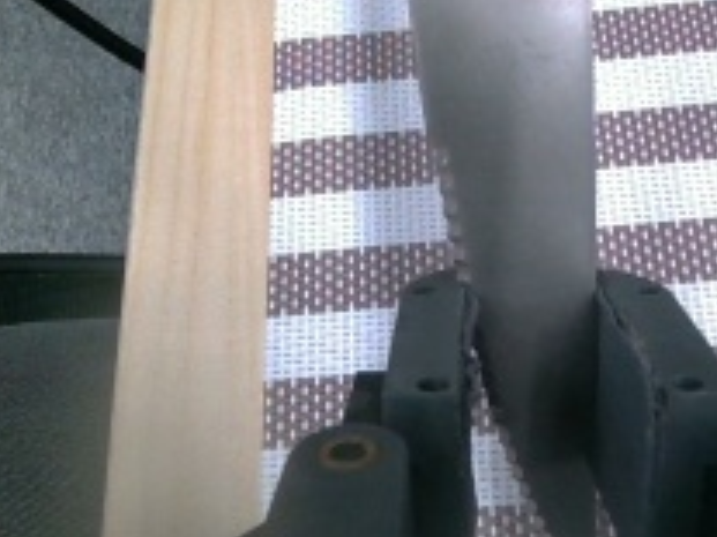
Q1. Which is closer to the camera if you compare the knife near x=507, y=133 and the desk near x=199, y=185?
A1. The knife

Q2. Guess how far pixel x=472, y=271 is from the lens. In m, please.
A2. 0.088 m

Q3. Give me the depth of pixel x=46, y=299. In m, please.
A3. 0.321 m

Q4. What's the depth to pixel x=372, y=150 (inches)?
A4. 5.6 in

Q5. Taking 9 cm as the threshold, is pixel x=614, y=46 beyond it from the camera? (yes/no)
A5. Yes

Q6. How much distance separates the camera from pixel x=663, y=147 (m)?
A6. 0.130 m

